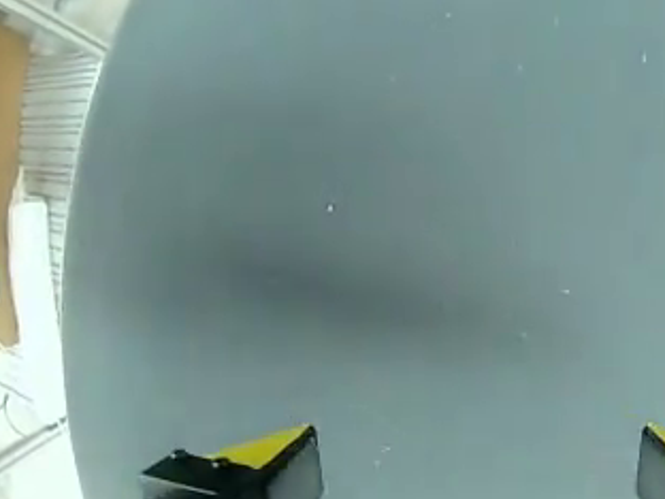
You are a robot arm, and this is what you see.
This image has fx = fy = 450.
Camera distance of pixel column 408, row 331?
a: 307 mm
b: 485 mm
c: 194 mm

c: 194 mm

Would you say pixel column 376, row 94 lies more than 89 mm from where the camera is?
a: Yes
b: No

a: Yes

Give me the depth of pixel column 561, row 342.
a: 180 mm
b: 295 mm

a: 180 mm

